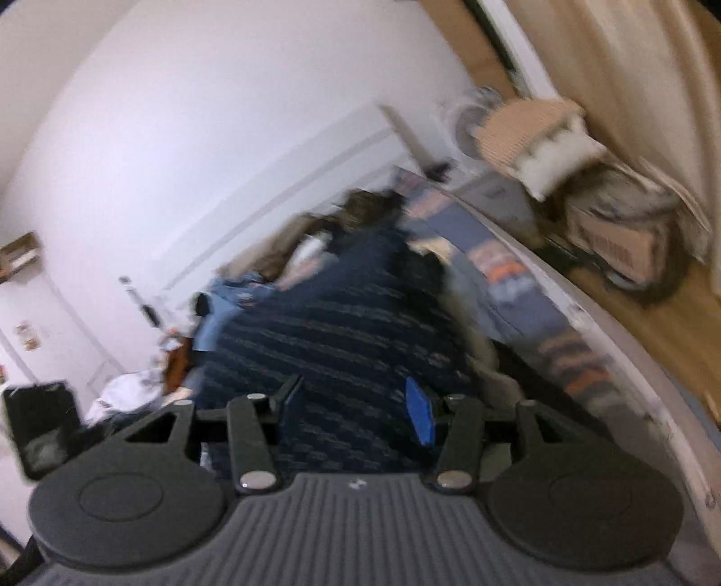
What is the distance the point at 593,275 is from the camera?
1.029 meters

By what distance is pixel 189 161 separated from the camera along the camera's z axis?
1679 millimetres

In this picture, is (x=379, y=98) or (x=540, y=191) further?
(x=379, y=98)

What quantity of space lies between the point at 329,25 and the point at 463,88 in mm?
811

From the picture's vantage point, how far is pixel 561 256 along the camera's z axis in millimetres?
1219

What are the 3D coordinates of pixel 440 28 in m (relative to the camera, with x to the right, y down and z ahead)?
(0.424, -1.402, 1.249)

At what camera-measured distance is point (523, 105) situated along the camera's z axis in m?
1.090

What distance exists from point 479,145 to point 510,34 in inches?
21.81

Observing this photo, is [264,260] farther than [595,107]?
Yes

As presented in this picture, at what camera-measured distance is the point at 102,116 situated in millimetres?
1478

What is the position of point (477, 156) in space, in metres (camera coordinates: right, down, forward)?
(0.563, -0.679, 1.388)

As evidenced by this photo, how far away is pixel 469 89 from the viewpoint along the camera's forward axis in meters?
1.501

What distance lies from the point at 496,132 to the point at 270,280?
122.3 cm

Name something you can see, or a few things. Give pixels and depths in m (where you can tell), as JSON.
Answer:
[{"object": "garment", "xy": [342, 333]}, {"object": "bed", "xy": [563, 352], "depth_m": 0.412}, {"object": "bedroom floor", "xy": [653, 325]}]

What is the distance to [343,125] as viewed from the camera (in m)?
1.587

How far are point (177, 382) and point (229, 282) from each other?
0.519 m

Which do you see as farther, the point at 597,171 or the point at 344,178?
the point at 344,178

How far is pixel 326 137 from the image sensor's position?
5.297 ft
